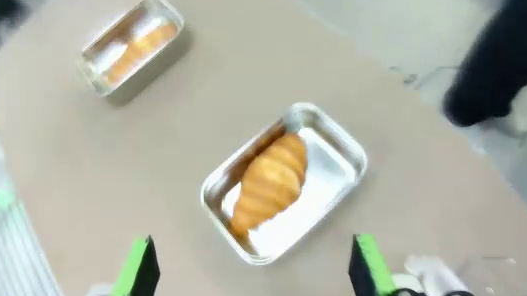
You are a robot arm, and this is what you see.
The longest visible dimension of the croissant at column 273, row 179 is 12.3 cm.
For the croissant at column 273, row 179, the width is 7.0 cm.
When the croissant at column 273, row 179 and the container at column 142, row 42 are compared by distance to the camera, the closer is the croissant.
